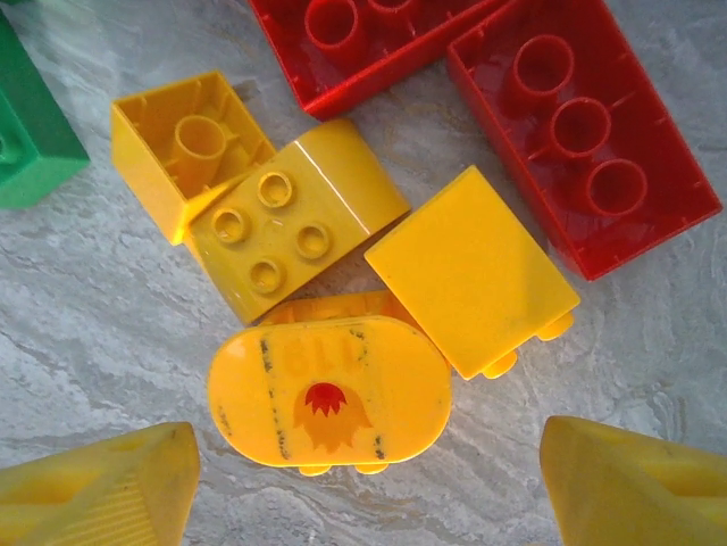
**If one sentence says the red lego @ <557, 88> is not left of centre and another says the red lego @ <557, 88> is not right of centre, which sentence is wrong, the second or the first?**
The second.

**Pushing the red lego @ <557, 88> leftward: does that bring it nearer the image centre?**
Yes.

